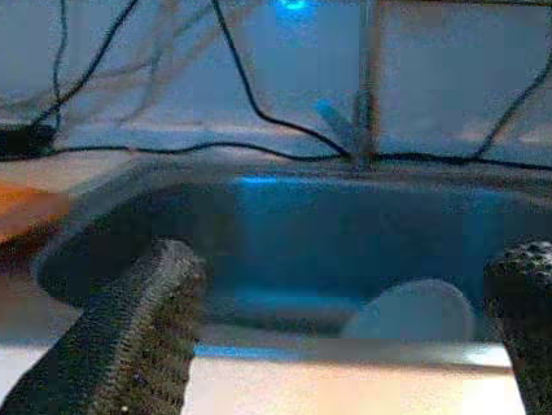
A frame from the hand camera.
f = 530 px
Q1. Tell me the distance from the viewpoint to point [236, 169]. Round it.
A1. 62 cm.

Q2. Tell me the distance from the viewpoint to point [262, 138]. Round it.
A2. 68 cm.

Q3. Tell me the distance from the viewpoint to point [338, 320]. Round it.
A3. 60 cm.

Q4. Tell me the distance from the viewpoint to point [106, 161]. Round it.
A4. 65 cm.

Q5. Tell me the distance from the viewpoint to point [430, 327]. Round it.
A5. 48 cm.

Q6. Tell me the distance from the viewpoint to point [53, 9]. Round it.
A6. 66 cm.

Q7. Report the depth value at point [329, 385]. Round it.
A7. 22 cm.

